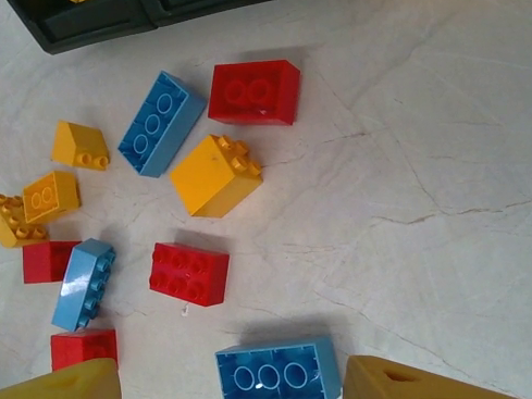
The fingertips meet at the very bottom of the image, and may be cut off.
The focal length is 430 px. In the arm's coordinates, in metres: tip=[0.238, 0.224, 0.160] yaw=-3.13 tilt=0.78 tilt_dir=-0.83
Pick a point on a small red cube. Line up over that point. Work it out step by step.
Small red cube: at (89, 344)
Going straight down, the gripper lands at: (391, 310)
Offset right in the picture ≈ -0.205 m
Offset up in the picture ≈ -0.035 m
Picture right, in the arm's axes = (cos(yaw), sin(yaw)) = (cos(-3.13), sin(-3.13)) = (-1.000, -0.012)
Picture up, in the arm's axes = (-sin(yaw), cos(yaw)) = (0.012, -1.000)
Move = offset right × picture right + offset up × picture up = -0.205 × (-1.000, -0.012) + (-0.035) × (0.012, -1.000) = (0.205, 0.037) m
Target = tip + move = (0.238, 0.224) + (0.205, 0.037) = (0.443, 0.261) m
Length of the move = √(0.205² + 0.037²) = 0.208 m
Lined up to begin with (within 0.02 m)? 0.208 ≥ 0.02, so no
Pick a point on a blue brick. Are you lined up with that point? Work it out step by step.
Blue brick: at (171, 109)
Going straight down, the gripper lands at: (391, 310)
Offset right in the picture ≈ -0.125 m
Offset up in the picture ≈ 0.123 m
Picture right, in the arm's axes = (cos(yaw), sin(yaw)) = (cos(-3.13), sin(-3.13)) = (-1.000, -0.012)
Picture up, in the arm's axes = (-sin(yaw), cos(yaw)) = (0.012, -1.000)
Move = offset right × picture right + offset up × picture up = -0.125 × (-1.000, -0.012) + 0.123 × (0.012, -1.000) = (0.126, -0.121) m
Target = tip + move = (0.238, 0.224) + (0.126, -0.121) = (0.364, 0.103) m
Length of the move = √(0.126² + (-0.121)²) = 0.175 m
Lined up (within 0.02 m)? 0.175 ≥ 0.02, so no
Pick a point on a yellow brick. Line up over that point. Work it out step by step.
Yellow brick: at (218, 175)
Going straight down, the gripper lands at: (391, 310)
Offset right in the picture ≈ -0.082 m
Offset up in the picture ≈ 0.073 m
Picture right, in the arm's axes = (cos(yaw), sin(yaw)) = (cos(-3.13), sin(-3.13)) = (-1.000, -0.012)
Picture up, in the arm's axes = (-sin(yaw), cos(yaw)) = (0.012, -1.000)
Move = offset right × picture right + offset up × picture up = -0.082 × (-1.000, -0.012) + 0.073 × (0.012, -1.000) = (0.083, -0.072) m
Target = tip + move = (0.238, 0.224) + (0.083, -0.072) = (0.321, 0.152) m
Length of the move = √(0.083² + (-0.072)²) = 0.110 m
Lined up to begin with (within 0.02 m)? 0.110 ≥ 0.02, so no
